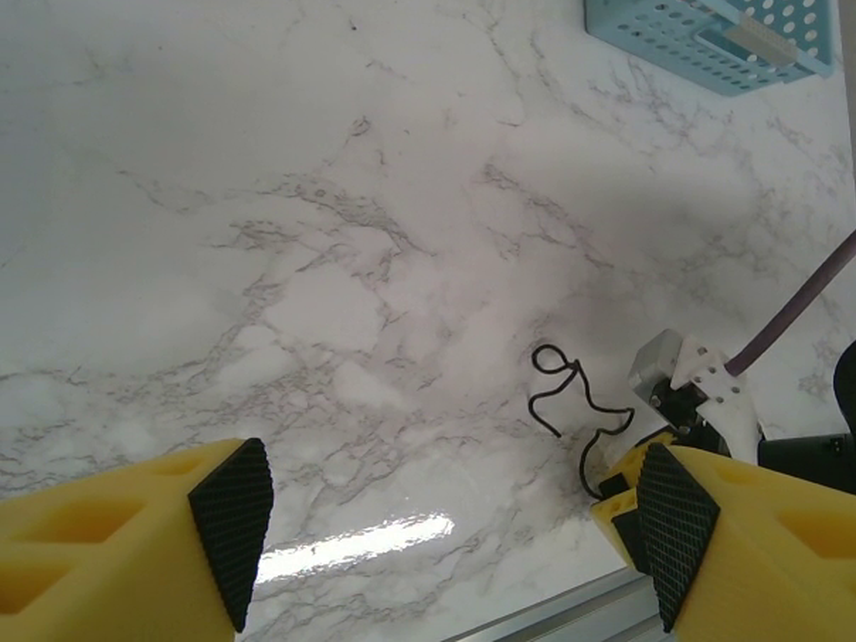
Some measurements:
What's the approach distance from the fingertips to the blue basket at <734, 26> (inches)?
13.2
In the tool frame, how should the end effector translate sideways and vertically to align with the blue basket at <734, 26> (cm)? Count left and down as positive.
(-17.8, -5.5)
